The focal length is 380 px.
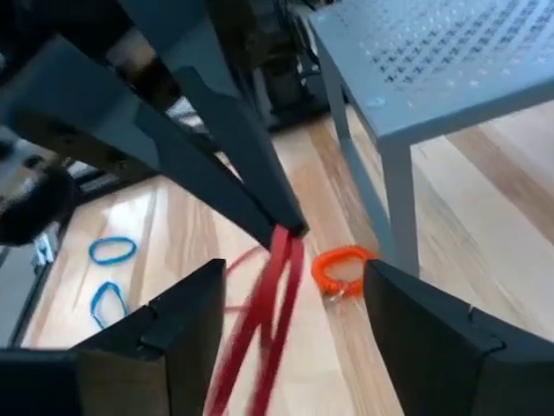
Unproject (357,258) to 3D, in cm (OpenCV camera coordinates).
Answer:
(6.9, 4.3, 32.8)

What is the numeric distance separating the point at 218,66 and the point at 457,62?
17.1 cm

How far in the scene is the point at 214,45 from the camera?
9.5cm

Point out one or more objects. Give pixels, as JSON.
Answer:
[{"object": "red rubber band", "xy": [271, 303]}]

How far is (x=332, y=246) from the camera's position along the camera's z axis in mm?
348

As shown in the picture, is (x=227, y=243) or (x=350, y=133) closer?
(x=227, y=243)

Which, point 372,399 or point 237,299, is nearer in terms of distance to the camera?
point 372,399

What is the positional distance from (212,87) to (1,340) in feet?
6.87

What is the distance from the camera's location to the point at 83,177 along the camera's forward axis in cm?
57.2

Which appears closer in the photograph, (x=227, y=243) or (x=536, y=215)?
(x=536, y=215)

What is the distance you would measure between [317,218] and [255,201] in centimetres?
29.1

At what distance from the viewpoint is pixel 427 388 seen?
0.244ft

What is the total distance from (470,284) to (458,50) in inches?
6.47

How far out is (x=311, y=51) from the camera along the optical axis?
491 mm

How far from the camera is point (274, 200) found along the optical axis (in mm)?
92

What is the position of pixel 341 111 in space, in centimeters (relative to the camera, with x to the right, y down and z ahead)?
(7.2, -10.9, 42.9)

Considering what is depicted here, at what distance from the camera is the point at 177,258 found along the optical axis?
0.40 m

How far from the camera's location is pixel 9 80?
0.10m
